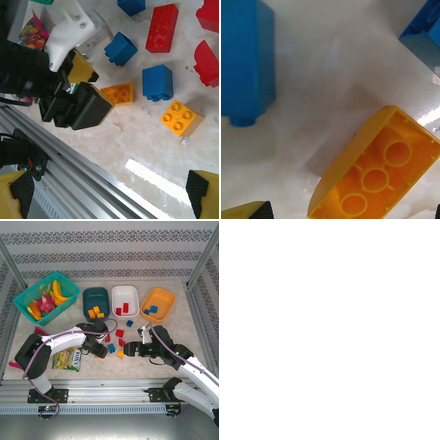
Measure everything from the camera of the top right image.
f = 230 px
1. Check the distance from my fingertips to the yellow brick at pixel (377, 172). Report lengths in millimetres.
22 millimetres.
